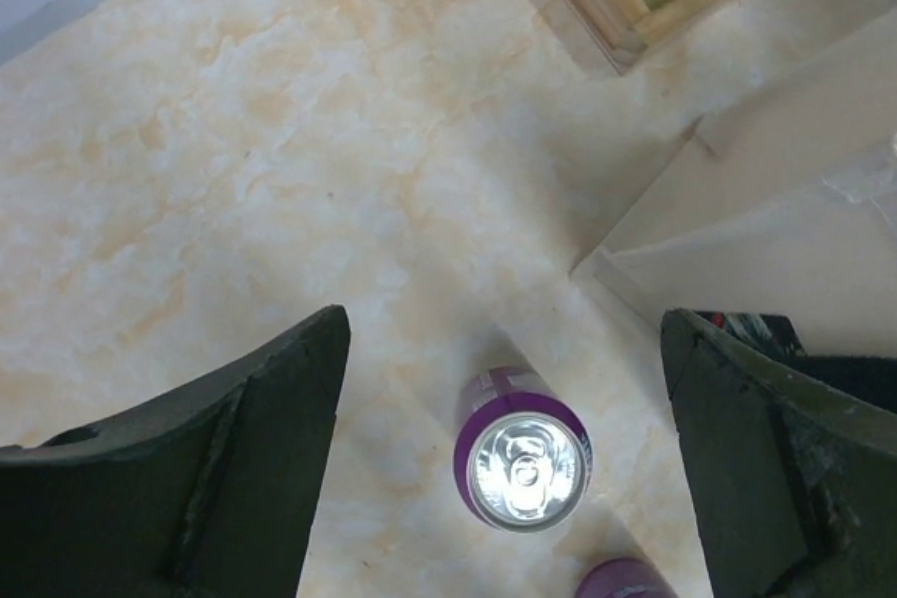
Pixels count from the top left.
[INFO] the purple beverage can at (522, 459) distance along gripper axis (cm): 1.9
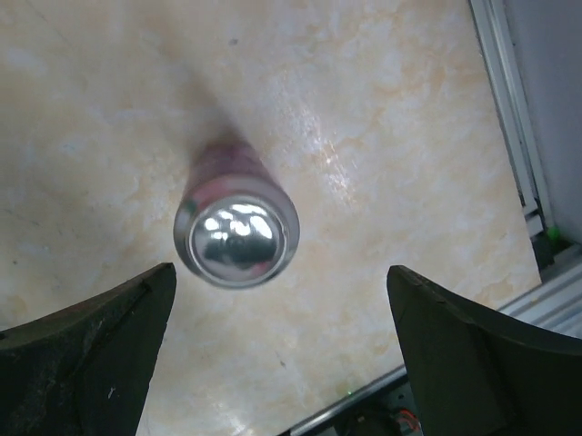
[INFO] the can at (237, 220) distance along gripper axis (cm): 2.9
